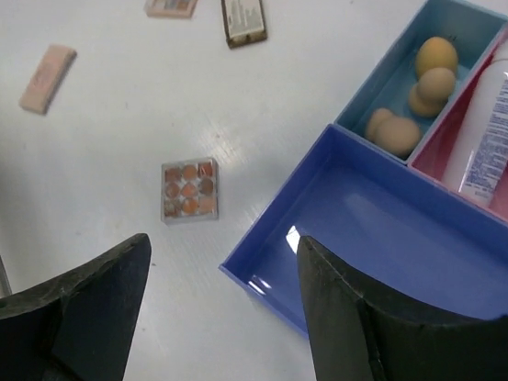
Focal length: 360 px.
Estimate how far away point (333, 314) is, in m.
0.10
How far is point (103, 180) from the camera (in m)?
0.46
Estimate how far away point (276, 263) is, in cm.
37.5
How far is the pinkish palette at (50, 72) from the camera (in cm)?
54.5
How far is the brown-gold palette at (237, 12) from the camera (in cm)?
48.0
